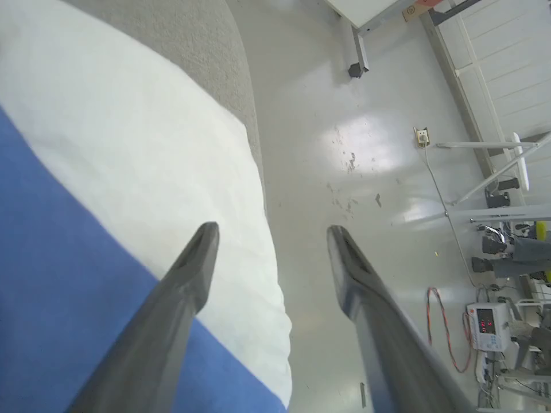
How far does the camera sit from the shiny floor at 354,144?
1.18m
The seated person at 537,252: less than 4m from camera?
yes
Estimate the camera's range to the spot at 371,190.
1.21m
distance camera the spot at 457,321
1.61m
